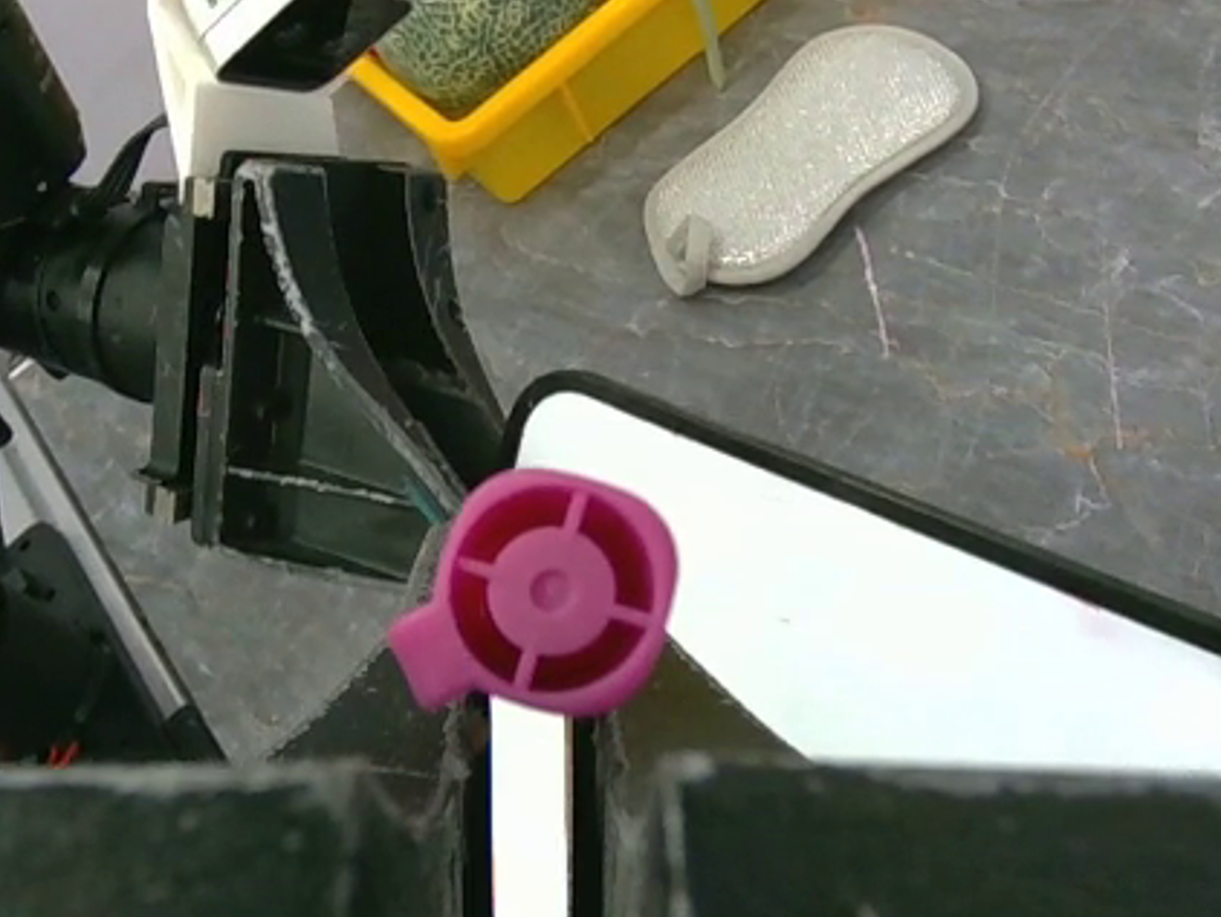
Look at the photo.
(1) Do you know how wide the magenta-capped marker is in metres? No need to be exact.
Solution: 0.02
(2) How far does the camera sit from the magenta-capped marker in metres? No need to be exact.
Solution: 0.08
